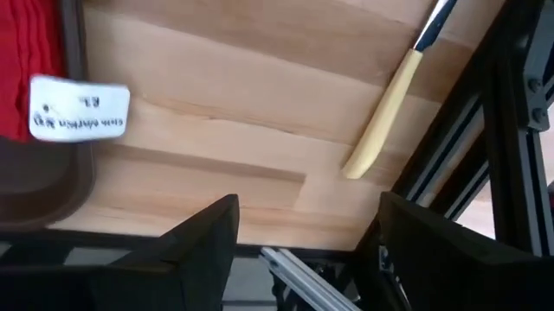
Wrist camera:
To centre the yellow-handled knife located at (380, 130) in the next shot, should the wrist yaw left or right?
right
If the wrist camera rolled 180 degrees about its lens axis, on which side of the black frame rail located at (511, 130) would the yellow-handled knife located at (380, 130) appear, right or left?
right
If the gripper moved sideways into the black frame rail located at (511, 130), which side of the gripper, right or left, would trail behind the contact, as the camera sees it?
left
